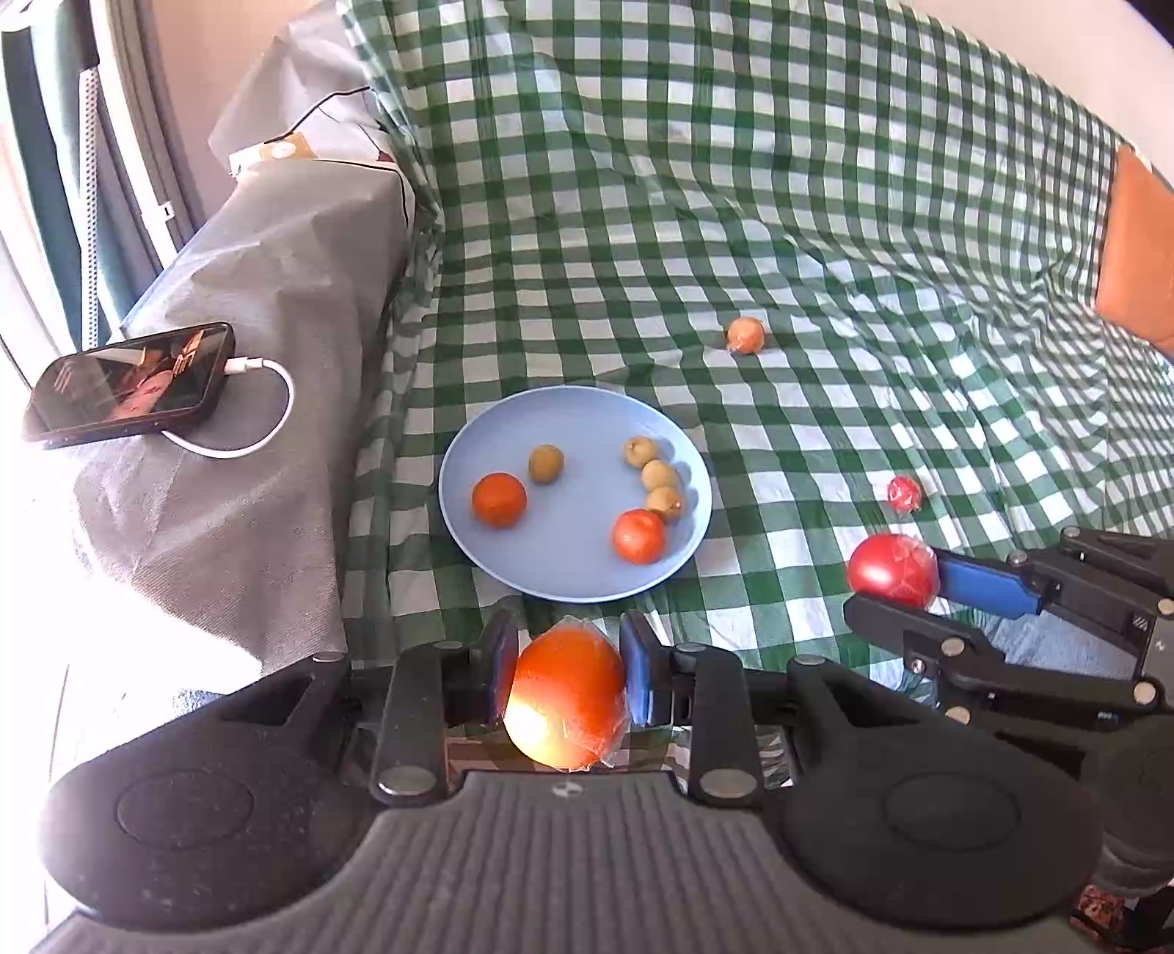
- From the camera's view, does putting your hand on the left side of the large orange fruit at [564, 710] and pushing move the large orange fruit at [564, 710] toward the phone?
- no
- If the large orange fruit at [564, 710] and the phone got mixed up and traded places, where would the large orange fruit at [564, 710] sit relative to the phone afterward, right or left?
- left
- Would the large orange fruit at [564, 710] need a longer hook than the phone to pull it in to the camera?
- no
